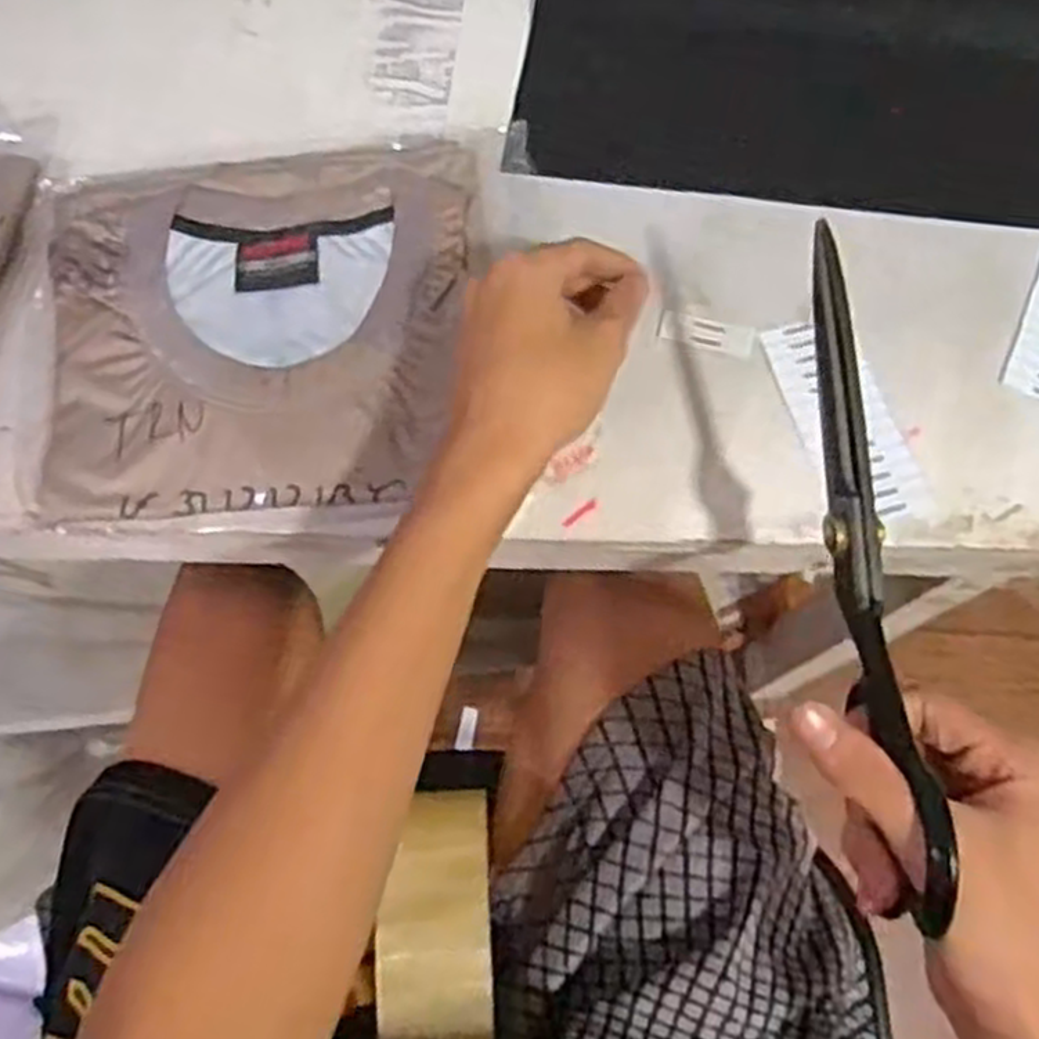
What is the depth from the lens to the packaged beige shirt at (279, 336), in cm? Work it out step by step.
Edges: (53, 330), (457, 330)
Real size parallel to the image plane ≈ 19.6 cm
Apparent size = 457 − 53 = 404 px
Focal length ≈ 1030 px
Depth = focal length × real size ÷ apparent size = 1030 × 19.6 ÷ 404 = 50.0 cm
